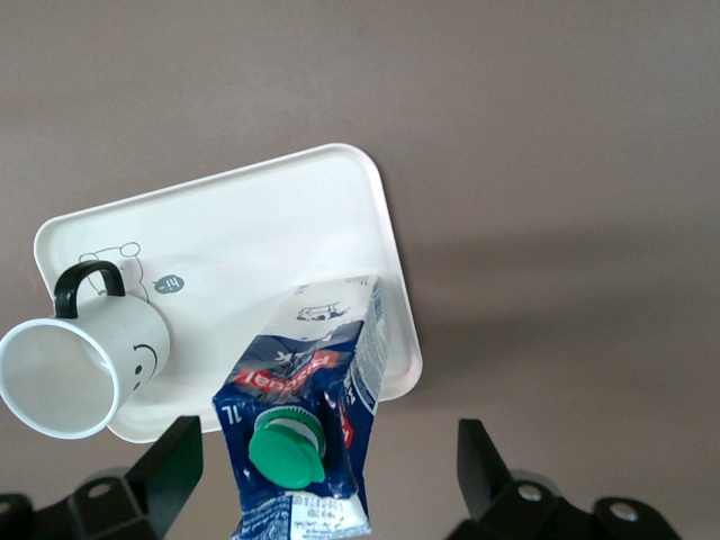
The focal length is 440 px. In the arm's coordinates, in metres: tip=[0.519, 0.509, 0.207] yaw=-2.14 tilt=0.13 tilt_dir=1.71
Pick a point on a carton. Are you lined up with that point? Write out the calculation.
Carton: at (304, 417)
Where the gripper would land: (343, 398)
Error right in the picture ≈ -0.016 m
Error up in the picture ≈ -0.007 m
Picture right, in the arm's axes = (cos(yaw), sin(yaw)) = (cos(-2.14), sin(-2.14)) = (-0.539, -0.842)
Picture up, in the arm's axes = (-sin(yaw), cos(yaw)) = (0.842, -0.539)
Move = error right × picture right + error up × picture up = -0.016 × (-0.539, -0.842) + (-0.007) × (0.842, -0.539) = (0.003, 0.017) m
New position = tip + move = (0.519, 0.509) + (0.003, 0.017) = (0.522, 0.526) m
Length of the move = √(0.003² + 0.017²) = 0.017 m
Lined up (within 0.02 m)? 0.017 < 0.02, so yes
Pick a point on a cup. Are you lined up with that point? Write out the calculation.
Cup: at (90, 360)
Where the gripper would land: (343, 398)
Error right in the picture ≈ -0.244 m
Error up in the picture ≈ -0.058 m, after correcting for the viewing angle (in raw pixels, the point is above the landing spot)
Picture right, in the arm's axes = (cos(yaw), sin(yaw)) = (cos(-2.14), sin(-2.14)) = (-0.539, -0.842)
Picture up, in the arm's axes = (-sin(yaw), cos(yaw)) = (0.842, -0.539)
Move = error right × picture right + error up × picture up = -0.244 × (-0.539, -0.842) + (-0.058) × (0.842, -0.539) = (0.083, 0.237) m
New position = tip + move = (0.519, 0.509) + (0.083, 0.237) = (0.602, 0.746) m
Length of the move = √(0.083² + 0.237²) = 0.251 m
Lined up (within 0.02 m)? 0.251 ≥ 0.02, so no
